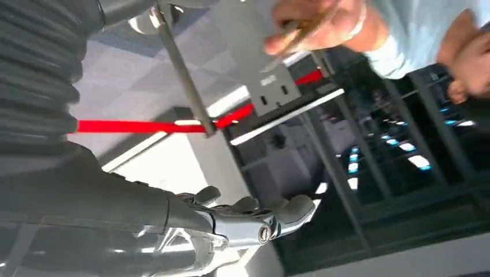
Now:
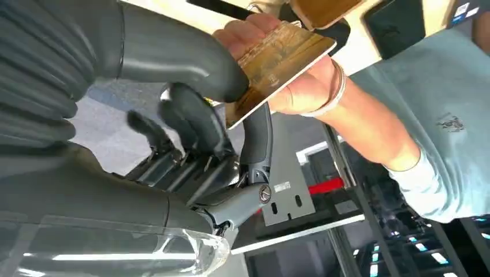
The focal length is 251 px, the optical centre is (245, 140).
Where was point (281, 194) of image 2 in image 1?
[268, 86]
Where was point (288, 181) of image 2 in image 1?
[273, 75]
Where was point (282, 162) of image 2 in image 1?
[266, 59]
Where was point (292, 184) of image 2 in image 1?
[277, 77]
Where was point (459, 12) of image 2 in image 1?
out of view
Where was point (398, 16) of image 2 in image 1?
out of view
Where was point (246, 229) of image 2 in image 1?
[241, 124]
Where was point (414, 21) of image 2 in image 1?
out of view
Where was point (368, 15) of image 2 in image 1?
out of view
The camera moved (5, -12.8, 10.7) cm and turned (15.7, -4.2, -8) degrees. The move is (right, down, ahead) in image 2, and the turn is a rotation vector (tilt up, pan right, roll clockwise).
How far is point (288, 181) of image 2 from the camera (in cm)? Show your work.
Match in image 1: (273, 75)
Lens distortion: small
Corrected for the turn = (273, 75) rotated by (-15.7, 4.2, 8) degrees = (295, 150)
Parallax in y = 150 - 181 = -31 px
Pixels from centre = 150 - 140 = 10 px
Depth = (focal length * move down - pixels from centre * move ahead) / parallax = (251 * (-12.8) - 10 * 10.7) / (-31) = (-3212.8 - 107) / (-31) = -3319.8 / (-31) = 107.1 cm
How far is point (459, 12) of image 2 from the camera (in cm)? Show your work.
Match in image 1: out of view, so can't triangulate
Depth: about 45.1 cm
